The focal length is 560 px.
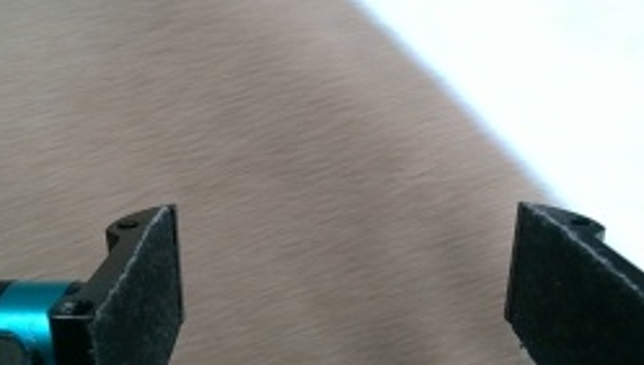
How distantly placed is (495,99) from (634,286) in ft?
0.57

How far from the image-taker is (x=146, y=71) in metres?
0.24

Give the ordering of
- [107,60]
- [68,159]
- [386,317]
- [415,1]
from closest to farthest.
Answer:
1. [386,317]
2. [68,159]
3. [107,60]
4. [415,1]

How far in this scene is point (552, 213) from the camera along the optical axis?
10.1cm

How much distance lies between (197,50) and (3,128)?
85 mm

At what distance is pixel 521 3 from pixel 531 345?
0.706 feet

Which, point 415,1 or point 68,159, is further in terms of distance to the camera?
point 415,1

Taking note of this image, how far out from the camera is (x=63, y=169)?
0.21 meters

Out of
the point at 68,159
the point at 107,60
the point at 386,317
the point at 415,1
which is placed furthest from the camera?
the point at 415,1

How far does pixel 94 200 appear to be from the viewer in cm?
20.0

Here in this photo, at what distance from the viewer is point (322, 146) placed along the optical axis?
0.22 metres

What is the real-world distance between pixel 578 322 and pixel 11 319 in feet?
0.27

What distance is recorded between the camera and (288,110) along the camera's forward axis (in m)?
0.23

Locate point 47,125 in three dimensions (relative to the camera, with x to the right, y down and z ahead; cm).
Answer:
(-10.9, -2.2, 21.8)

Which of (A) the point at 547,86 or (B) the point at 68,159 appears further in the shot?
(A) the point at 547,86

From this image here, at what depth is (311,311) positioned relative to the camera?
0.598ft

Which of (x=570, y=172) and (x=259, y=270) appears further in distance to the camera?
(x=570, y=172)

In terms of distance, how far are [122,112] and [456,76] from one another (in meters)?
0.14

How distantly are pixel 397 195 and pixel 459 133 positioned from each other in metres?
0.04

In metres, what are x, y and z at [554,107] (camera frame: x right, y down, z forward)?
(0.095, -0.030, 0.240)

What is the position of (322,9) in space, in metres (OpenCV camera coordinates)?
(-0.001, -0.079, 0.265)

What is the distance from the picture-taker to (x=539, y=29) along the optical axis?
0.875 ft

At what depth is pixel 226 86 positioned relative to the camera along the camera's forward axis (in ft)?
0.77
